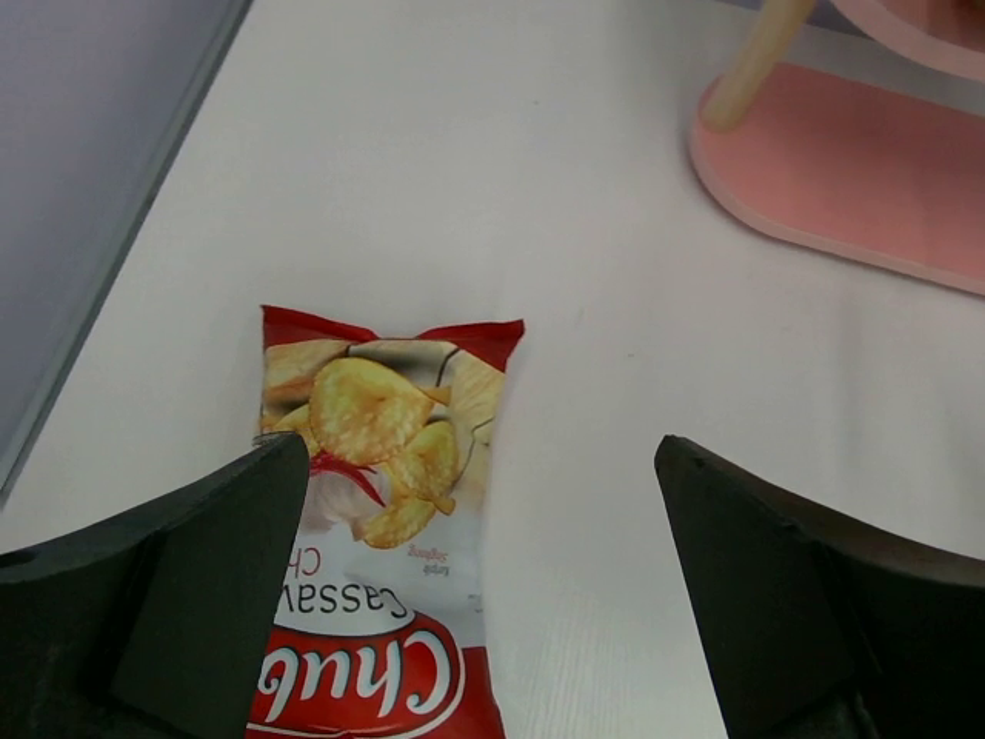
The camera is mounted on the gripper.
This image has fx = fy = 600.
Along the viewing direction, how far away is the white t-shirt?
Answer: I can't tell, because I don't see any white t-shirt.
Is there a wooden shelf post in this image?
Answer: yes
